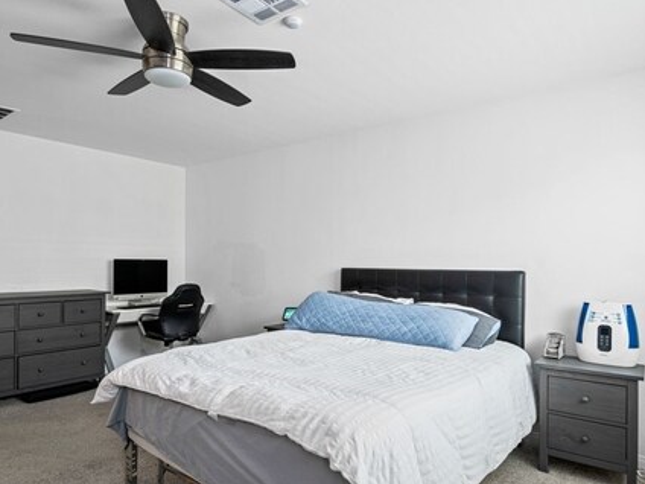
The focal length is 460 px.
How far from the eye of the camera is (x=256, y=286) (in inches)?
195

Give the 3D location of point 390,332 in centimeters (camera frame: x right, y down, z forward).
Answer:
(44, 62, 315)

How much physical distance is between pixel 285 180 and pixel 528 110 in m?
2.25

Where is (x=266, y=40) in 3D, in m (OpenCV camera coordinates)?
(-0.32, -1.09, 2.56)

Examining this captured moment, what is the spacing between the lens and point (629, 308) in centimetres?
295

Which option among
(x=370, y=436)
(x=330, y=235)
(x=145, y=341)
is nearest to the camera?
(x=370, y=436)

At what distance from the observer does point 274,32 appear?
248 cm

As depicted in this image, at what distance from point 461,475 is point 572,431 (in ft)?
4.30

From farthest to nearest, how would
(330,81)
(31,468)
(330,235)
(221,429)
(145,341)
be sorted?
(145,341) > (330,235) > (330,81) > (31,468) > (221,429)

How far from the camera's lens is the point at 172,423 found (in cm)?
196

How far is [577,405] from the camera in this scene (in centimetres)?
284

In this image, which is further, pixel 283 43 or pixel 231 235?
pixel 231 235

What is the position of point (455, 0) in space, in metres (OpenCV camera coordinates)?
(0.60, -1.12, 2.31)

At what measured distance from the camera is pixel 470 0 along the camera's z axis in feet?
7.59

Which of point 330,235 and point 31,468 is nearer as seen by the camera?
point 31,468

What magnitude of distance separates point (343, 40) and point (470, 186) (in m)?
1.64

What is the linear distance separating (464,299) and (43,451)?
3165mm

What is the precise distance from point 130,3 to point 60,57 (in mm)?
1217

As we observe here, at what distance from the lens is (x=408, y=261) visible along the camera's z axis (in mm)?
3974

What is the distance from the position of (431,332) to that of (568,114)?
1.76m

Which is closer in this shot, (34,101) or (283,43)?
(283,43)

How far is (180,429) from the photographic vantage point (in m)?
1.93

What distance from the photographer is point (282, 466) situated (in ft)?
5.26
